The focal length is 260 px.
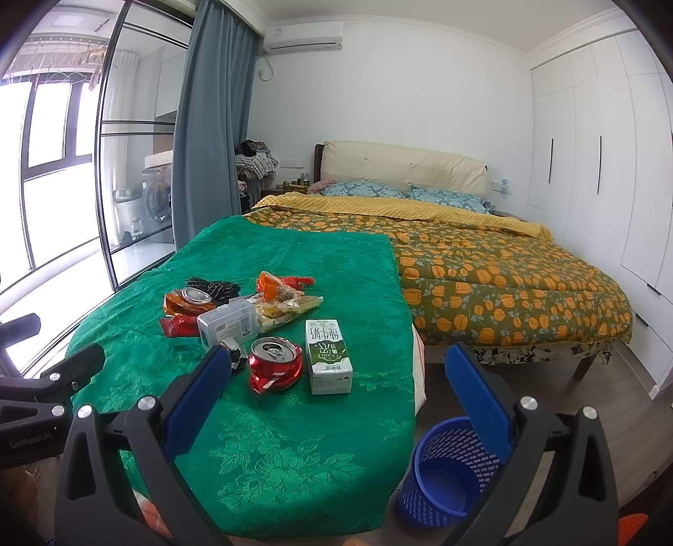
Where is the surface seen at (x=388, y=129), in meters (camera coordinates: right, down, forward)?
(0.505, -1.464, 2.218)

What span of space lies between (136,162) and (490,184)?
3959 mm

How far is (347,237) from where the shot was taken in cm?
89.1

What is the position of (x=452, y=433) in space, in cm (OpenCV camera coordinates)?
(26.9, 36.1, 47.9)

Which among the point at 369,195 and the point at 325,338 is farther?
the point at 369,195

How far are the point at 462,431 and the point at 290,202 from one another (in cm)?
126.3

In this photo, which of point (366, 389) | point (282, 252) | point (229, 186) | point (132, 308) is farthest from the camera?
point (229, 186)

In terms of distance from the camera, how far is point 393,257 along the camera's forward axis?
719 mm

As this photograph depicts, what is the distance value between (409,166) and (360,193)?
0.600 metres

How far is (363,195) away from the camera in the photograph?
6.676 ft

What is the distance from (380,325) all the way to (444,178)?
2.217 m

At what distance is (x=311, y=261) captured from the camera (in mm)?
689

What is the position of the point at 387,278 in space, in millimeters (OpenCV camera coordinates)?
(124, 1, 624)

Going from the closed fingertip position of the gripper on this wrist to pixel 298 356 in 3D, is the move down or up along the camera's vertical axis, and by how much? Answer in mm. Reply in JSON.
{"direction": "down", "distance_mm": 56}

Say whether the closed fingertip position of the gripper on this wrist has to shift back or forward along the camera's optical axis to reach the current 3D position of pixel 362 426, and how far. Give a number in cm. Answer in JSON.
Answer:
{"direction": "forward", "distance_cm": 12.1}

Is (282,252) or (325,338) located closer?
(325,338)

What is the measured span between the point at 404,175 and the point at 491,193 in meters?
1.008

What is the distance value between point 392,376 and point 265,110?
291.6 centimetres

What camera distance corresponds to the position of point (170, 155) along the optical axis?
2.021 m

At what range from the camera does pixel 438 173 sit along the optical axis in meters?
2.160

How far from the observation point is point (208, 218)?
1.824m

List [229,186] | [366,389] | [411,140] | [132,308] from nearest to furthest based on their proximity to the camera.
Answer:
[366,389]
[132,308]
[229,186]
[411,140]

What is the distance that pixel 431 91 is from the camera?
1966mm

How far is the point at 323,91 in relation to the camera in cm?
215.6

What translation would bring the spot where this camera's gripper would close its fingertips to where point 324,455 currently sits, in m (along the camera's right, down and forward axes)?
(-0.013, 0.141, 0.084)

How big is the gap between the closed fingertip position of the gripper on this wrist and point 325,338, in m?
0.212

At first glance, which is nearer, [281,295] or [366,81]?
[281,295]
